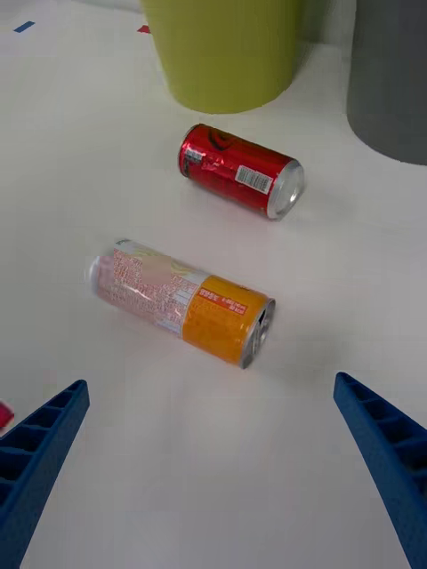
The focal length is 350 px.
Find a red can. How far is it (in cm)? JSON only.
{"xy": [271, 184], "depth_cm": 27.4}
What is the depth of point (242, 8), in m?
0.303
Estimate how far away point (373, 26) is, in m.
0.268
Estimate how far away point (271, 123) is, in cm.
37.9
